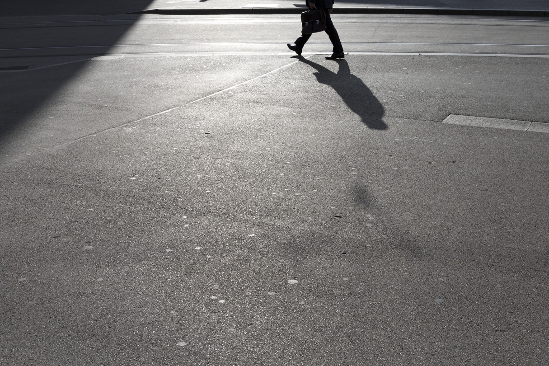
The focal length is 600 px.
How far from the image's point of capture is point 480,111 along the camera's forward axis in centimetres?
799

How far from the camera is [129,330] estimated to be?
3.52m

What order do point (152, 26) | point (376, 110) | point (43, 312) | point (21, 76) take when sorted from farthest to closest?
point (152, 26) → point (21, 76) → point (376, 110) → point (43, 312)

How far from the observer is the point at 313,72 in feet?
34.3

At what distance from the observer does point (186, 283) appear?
4.02 m

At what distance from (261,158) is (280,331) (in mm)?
3098

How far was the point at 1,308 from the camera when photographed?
3.76 meters

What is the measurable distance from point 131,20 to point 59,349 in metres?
17.1

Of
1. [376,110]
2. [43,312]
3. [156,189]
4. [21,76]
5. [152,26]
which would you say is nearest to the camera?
[43,312]

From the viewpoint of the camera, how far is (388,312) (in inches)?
144

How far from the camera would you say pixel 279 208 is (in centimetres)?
515

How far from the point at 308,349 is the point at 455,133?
455 cm

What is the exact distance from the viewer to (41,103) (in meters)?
8.93

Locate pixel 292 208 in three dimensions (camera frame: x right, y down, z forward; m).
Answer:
(0.15, 0.21, 5.14)

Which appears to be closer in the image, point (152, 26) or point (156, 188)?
point (156, 188)

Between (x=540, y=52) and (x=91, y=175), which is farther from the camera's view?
(x=540, y=52)

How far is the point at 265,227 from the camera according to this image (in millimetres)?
4808

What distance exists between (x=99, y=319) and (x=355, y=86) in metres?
6.70

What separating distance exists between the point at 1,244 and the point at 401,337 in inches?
122

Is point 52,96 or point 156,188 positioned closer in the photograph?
point 156,188

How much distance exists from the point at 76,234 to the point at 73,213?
0.43 m

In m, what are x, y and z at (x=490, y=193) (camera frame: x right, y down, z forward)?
(1.93, 0.09, 5.40)

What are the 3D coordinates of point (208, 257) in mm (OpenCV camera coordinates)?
(-481, 539, 4357)
